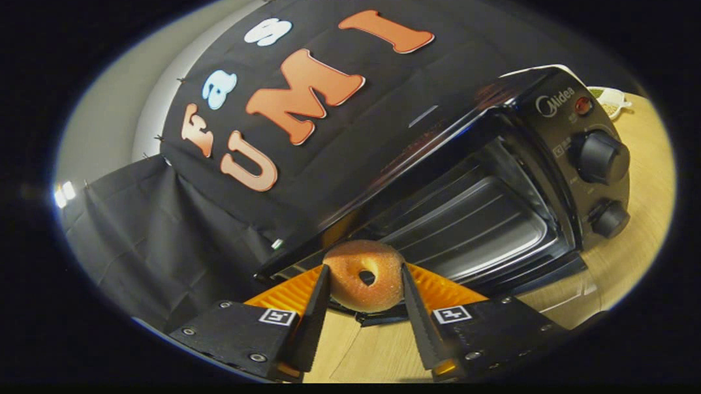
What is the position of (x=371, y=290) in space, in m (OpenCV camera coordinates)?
(0.013, 0.069, 0.125)

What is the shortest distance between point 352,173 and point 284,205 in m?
0.440

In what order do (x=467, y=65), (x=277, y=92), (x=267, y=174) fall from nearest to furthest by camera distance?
(x=467, y=65) → (x=277, y=92) → (x=267, y=174)

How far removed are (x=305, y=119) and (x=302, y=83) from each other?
0.162 m

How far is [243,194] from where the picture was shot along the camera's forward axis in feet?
3.583

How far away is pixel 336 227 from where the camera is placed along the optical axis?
0.158 m

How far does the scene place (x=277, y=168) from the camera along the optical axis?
928 mm

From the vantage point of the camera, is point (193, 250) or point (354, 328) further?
point (193, 250)

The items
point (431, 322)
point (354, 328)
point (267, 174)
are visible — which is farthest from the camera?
point (267, 174)

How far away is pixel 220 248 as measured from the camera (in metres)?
1.151

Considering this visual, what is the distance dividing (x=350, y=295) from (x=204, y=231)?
1.389 metres

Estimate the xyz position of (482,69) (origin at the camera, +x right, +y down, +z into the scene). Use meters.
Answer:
(0.430, -0.490, 0.485)

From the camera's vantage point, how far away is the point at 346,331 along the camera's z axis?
0.305m

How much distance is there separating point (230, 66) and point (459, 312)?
3.555ft

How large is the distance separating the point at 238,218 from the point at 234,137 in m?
0.632

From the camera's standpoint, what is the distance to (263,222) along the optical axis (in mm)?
1205

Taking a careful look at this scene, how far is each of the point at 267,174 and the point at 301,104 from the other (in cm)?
42.4

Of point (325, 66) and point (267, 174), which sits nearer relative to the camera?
point (325, 66)

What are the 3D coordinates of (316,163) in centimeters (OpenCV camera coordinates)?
(-14.0, -15.8, 86.6)

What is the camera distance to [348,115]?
2.318 feet

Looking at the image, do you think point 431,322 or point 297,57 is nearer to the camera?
point 431,322

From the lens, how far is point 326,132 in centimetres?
76.8

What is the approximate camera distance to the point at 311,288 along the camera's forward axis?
11.0 cm
